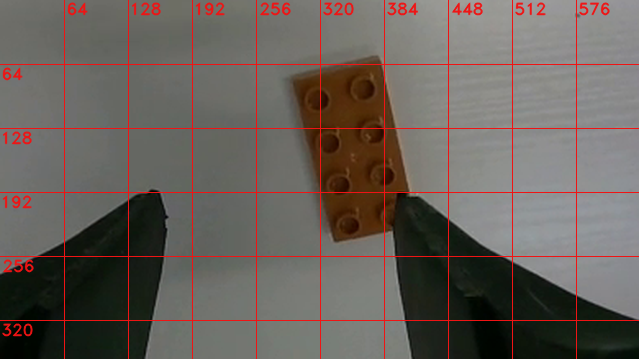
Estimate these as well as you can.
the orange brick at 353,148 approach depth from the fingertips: 6.1 cm.
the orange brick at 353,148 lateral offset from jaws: Right 2.4 cm.
